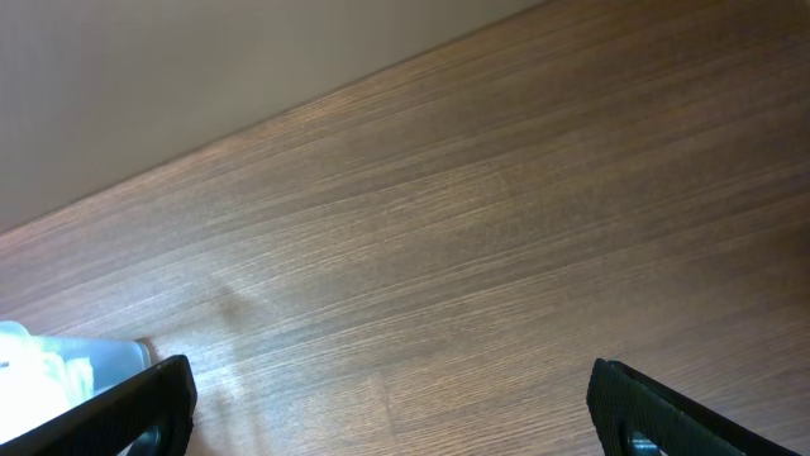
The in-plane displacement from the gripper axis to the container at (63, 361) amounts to 27.7 cm left and 16.7 cm down.
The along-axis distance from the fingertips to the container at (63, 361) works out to 18.2 cm.
